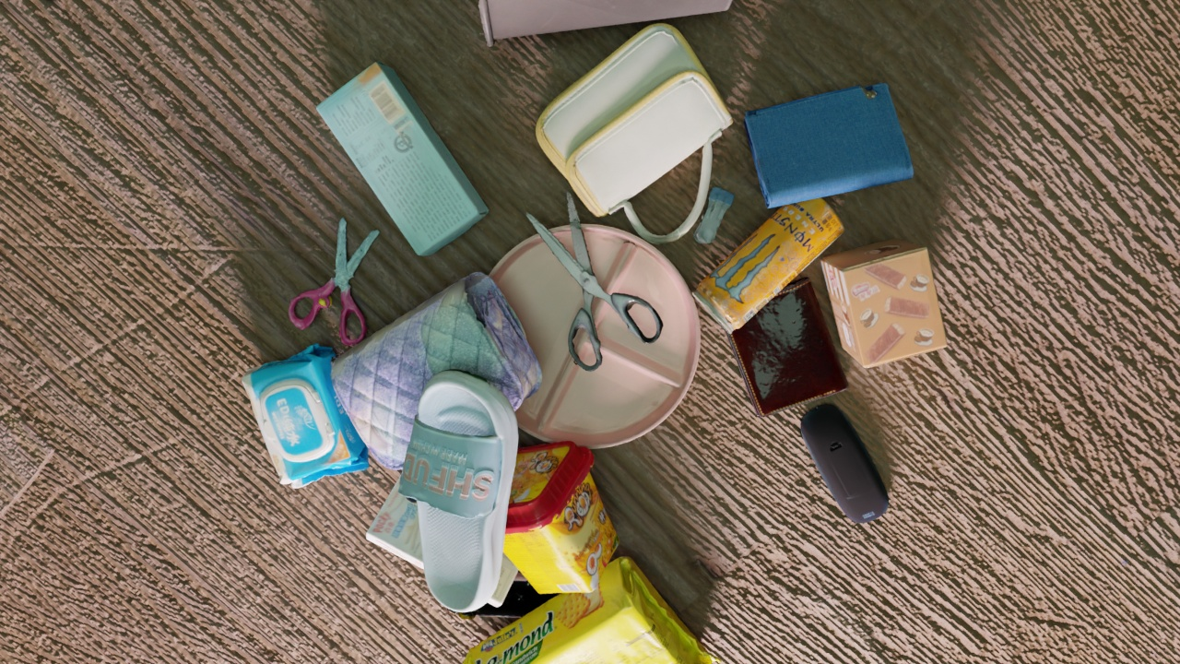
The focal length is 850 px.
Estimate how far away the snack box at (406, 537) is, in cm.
88.1
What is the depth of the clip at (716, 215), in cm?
82.2
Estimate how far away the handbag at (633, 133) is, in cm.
79.6
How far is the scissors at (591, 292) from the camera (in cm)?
82.1
